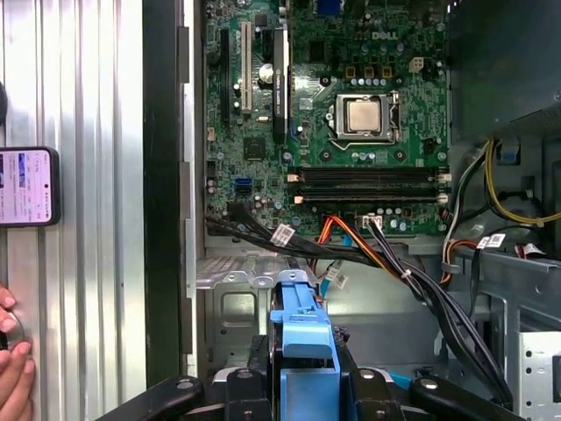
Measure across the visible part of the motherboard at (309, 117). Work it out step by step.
Physical size ≈ 24.4 cm
Opposite edges: (206, 117), (447, 117)
Apparent size = 447 - 206 = 241 px
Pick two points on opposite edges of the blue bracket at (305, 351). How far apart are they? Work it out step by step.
Physical size ≈ 1.8 cm
Opposite edges: (283, 354), (334, 349)
Apparent size = √((334 - 283)² + (354 - 349)²) = 51 px
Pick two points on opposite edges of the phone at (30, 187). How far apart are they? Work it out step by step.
Physical size ≈ 7.8 cm
Opposite edges: (30, 147), (30, 225)
Apparent size = 225 - 147 = 78 px
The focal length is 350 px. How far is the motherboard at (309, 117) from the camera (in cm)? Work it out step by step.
Distance from the camera = focal length · physical size / apparent size = 350 · 24.4 / 241 = 35.4 cm
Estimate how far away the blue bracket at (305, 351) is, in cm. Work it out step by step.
Distance from the camera = focal length · physical size / apparent size = 350 · 1.8 / 51 = 12.4 cm
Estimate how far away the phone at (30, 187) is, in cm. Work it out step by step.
Distance from the camera = focal length · physical size / apparent size = 350 · 7.8 / 78 = 35.0 cm
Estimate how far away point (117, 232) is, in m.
0.360
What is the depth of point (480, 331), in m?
0.356
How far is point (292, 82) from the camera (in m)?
0.344
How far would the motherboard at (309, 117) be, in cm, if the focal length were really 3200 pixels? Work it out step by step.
Distance from the camera = focal length · physical size / apparent size = 3200 · 24.4 / 241 = 324.0 cm
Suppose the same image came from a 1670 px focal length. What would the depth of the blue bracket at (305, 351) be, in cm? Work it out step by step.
Distance from the camera = focal length · physical size / apparent size = 1670 · 1.8 / 51 = 58.9 cm
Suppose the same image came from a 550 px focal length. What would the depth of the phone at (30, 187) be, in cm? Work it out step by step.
Distance from the camera = focal length · physical size / apparent size = 550 · 7.8 / 78 = 55.0 cm
